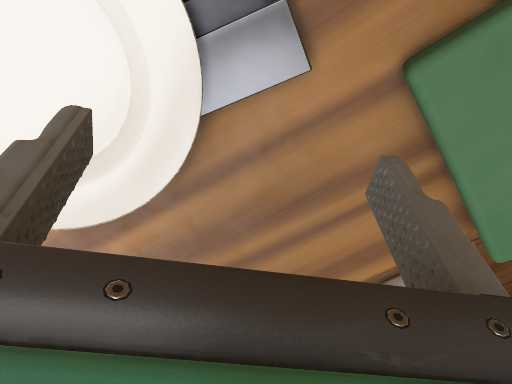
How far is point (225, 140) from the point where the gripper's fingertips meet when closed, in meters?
0.143

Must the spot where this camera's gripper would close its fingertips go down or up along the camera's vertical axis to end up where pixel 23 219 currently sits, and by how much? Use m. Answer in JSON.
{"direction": "down", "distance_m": 0.022}

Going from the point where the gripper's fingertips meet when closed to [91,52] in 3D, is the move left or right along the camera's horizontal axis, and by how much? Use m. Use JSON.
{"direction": "left", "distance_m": 0.096}

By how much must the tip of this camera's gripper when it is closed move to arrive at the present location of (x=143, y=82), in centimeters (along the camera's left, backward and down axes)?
(6.5, -10.0, -5.5)

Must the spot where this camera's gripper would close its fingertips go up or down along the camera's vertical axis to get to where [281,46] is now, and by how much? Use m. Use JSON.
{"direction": "up", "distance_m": 0.075}

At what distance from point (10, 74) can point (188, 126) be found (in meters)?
0.117

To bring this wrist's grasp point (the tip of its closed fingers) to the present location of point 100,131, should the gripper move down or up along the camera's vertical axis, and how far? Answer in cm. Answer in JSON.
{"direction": "up", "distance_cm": 2.7}

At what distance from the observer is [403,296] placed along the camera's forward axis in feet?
0.269

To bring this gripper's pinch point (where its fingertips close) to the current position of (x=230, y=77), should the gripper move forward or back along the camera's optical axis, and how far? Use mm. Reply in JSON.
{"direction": "forward", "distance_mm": 104}

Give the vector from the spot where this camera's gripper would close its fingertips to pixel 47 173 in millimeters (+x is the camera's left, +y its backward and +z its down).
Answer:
(51, 49, 10)

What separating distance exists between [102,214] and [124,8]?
15.1 centimetres

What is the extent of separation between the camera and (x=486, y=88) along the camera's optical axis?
0.265 meters

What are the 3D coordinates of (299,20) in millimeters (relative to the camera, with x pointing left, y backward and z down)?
(-27, -259, -107)

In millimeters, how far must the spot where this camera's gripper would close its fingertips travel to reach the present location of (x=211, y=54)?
121

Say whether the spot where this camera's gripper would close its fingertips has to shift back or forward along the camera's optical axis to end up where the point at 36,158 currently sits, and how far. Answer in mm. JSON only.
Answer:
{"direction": "back", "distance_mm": 47}

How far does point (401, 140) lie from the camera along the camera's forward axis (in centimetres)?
31.0

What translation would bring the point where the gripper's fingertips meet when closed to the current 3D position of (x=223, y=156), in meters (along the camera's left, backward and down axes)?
(0.018, -0.147, -0.012)

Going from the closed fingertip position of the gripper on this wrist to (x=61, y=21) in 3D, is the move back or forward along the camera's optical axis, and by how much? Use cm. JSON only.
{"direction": "forward", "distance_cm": 8.5}

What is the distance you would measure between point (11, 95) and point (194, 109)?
0.397ft

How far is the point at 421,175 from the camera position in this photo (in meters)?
0.328
